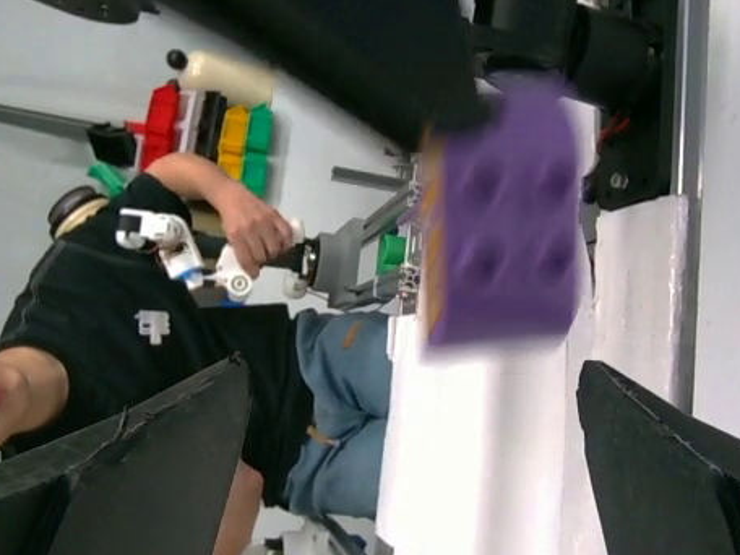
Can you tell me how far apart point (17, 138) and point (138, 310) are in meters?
1.985

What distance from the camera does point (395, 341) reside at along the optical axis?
3.098 ft

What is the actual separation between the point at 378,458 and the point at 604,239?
648 millimetres

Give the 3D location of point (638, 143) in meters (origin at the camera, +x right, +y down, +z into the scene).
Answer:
(0.188, -0.094, 0.431)

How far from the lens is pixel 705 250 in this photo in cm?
37.0

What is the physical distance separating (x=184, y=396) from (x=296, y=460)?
1082mm

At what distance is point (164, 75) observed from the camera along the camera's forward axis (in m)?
2.828

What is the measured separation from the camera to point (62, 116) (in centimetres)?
275.8

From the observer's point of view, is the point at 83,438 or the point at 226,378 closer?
the point at 83,438

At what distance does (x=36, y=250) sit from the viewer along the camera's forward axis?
2.695m

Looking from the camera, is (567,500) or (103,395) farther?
(103,395)

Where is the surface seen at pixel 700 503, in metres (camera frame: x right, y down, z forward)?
(0.041, 0.028, 0.075)

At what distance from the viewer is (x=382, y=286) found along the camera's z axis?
99.3cm

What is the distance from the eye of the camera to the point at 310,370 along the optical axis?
114.3 centimetres

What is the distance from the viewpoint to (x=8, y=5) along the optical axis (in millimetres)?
2761

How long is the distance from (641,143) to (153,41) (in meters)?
2.804

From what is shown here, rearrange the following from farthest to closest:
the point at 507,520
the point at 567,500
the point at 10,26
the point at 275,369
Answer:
the point at 10,26 → the point at 275,369 → the point at 507,520 → the point at 567,500

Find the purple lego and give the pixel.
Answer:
[508,231]
